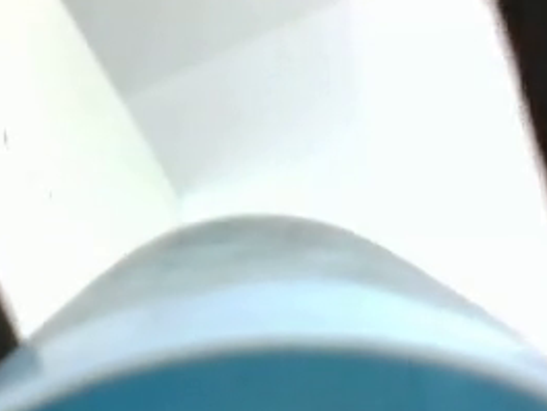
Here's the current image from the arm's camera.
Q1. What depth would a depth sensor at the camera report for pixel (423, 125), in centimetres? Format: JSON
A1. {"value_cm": 85}

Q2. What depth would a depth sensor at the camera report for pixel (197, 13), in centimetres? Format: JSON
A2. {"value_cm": 91}

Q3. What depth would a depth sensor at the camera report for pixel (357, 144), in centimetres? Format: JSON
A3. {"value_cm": 86}

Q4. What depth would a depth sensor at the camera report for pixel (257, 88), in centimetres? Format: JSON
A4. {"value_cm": 90}

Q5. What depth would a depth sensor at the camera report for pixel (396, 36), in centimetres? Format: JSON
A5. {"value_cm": 88}

